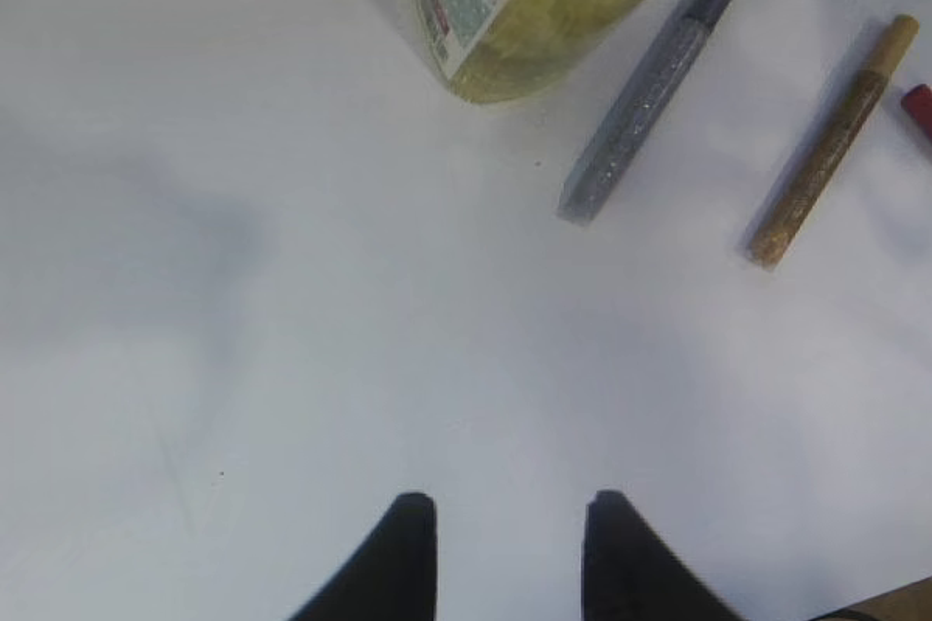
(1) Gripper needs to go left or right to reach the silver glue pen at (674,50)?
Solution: right
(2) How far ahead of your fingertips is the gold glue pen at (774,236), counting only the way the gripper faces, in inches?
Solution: 9.2 inches
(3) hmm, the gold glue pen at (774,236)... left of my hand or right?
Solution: right
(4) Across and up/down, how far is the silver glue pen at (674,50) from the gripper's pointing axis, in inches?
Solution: right: 2.7 inches; up: 2.8 inches
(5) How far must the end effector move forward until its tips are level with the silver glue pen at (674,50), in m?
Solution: 0.243 metres
